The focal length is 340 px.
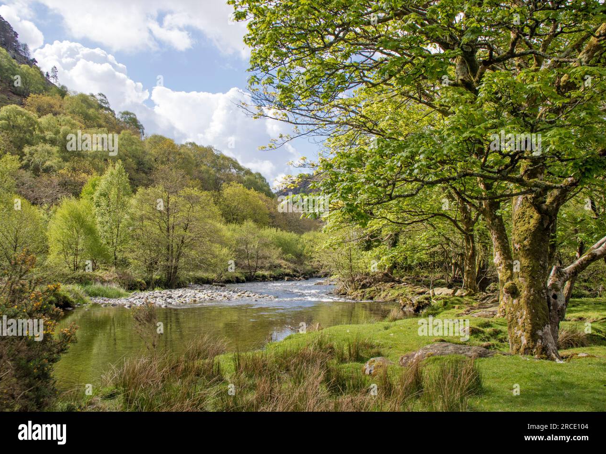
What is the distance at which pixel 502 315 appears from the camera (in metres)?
12.4

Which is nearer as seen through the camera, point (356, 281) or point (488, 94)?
point (488, 94)

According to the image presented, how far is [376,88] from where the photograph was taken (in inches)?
407

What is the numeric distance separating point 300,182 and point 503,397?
8194mm

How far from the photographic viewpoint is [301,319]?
18155mm

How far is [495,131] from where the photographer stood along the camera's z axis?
18.7 feet

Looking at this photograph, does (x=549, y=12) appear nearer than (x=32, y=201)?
Yes

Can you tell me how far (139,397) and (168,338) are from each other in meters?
7.59

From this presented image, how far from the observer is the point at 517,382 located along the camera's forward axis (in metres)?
6.31

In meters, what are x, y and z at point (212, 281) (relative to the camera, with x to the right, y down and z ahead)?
(-10.48, 6.33, 39.20)

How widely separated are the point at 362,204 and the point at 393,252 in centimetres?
864

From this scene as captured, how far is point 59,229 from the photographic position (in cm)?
2905

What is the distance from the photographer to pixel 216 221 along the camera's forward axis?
170ft

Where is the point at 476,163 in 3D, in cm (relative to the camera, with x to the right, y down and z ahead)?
(319, -117, 618)

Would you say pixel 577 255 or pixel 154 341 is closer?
pixel 154 341

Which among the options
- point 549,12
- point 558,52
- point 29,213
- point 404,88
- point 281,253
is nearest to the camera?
point 549,12

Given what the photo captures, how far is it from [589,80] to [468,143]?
2.80 meters

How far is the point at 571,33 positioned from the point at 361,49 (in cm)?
576

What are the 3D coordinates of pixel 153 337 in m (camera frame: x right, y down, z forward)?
(-4.03, 2.99, 9.11)

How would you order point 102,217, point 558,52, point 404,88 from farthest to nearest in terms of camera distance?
1. point 102,217
2. point 404,88
3. point 558,52

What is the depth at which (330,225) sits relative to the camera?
1198 cm

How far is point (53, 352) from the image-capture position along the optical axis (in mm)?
5417

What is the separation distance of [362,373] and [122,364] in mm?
6294
